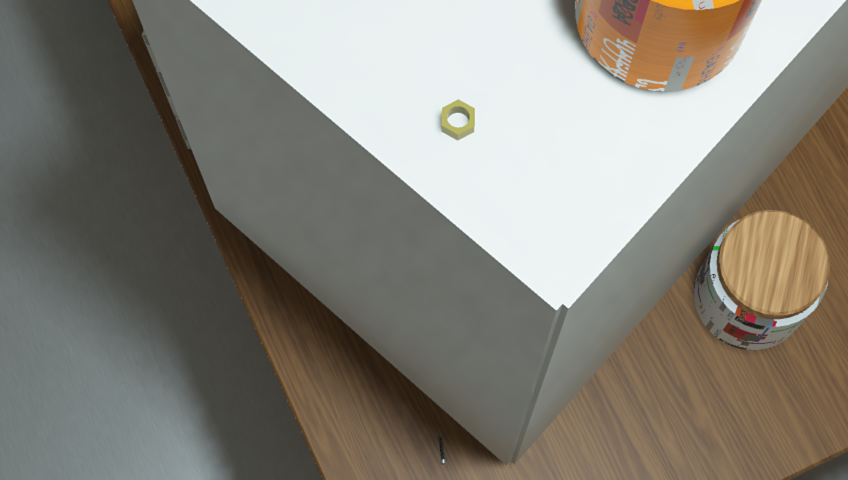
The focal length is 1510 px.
Of the jar near <762, 279> and the nut near <463, 110>, the one sitting further away is the jar.
The surface at <79, 334> appears at a camera distance of 1782 millimetres.
In this image, the depth of the surface at <439, 360> is roughly 998 millimetres.
Looking through the camera, the surface at <336, 353> is about 1145 millimetres away.
